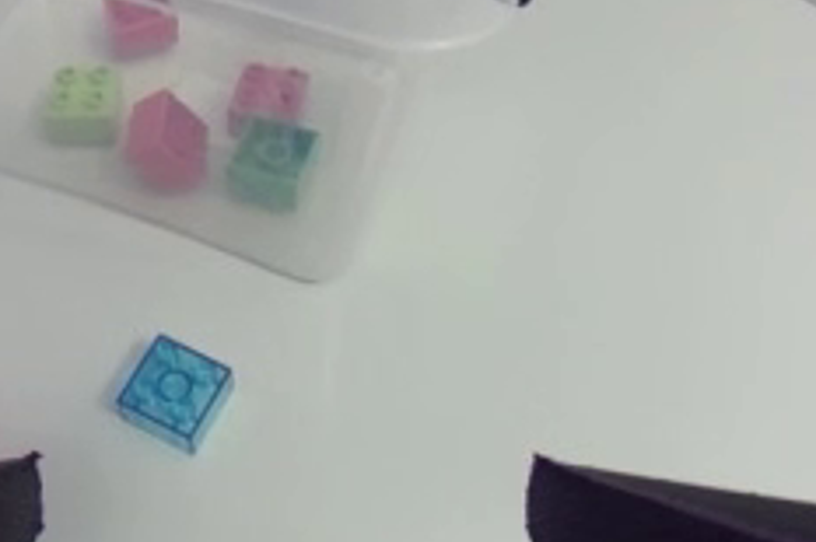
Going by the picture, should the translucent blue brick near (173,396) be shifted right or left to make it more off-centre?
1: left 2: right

1: left

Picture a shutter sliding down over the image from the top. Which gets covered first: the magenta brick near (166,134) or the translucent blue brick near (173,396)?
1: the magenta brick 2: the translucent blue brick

1: the magenta brick

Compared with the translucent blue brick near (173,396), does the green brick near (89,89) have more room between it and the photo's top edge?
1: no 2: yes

1: no

